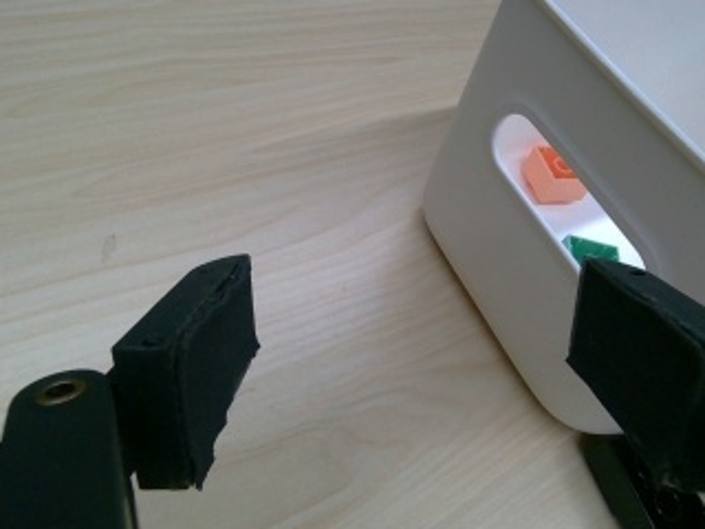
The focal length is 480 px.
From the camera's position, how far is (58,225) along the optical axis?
0.805 feet

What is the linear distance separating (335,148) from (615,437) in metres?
0.22

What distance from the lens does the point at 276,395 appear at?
21.9cm

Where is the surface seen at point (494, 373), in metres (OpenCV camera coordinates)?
(0.074, 0.056, 0.243)

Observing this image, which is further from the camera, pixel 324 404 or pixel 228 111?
pixel 228 111

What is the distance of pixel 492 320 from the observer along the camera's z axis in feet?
0.79

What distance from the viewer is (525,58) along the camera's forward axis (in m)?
0.17

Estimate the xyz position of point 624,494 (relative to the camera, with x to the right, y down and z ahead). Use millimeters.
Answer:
(120, 102, 204)

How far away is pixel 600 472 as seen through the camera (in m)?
0.22

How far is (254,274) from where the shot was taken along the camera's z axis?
0.25 m

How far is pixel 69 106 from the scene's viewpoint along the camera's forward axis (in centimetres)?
28.7

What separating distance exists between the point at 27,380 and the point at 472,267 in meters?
0.21

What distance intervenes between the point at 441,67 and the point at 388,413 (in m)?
0.28

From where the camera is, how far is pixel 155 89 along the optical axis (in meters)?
0.31

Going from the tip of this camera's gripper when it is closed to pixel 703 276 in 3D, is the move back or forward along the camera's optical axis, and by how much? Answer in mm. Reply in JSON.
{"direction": "forward", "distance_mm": 21}

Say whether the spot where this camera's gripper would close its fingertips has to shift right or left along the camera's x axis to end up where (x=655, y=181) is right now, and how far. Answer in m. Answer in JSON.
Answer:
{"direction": "right", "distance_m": 0.075}

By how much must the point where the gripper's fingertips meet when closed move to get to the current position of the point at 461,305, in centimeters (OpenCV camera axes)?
(4.5, 1.5, 14.9)

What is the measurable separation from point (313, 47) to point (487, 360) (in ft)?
0.85

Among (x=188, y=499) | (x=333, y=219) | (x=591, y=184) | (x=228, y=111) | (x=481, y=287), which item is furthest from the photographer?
(x=228, y=111)

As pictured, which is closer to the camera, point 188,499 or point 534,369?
point 188,499

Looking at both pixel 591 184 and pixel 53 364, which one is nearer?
pixel 591 184

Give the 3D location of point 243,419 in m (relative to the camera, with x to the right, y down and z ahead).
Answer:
(-0.047, 0.068, 0.211)

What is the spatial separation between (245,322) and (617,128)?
126 mm

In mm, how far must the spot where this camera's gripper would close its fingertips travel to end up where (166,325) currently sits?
58

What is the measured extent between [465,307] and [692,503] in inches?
5.23

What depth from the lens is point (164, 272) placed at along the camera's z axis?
0.24 metres

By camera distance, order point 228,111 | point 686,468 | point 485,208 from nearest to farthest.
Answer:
point 686,468, point 485,208, point 228,111
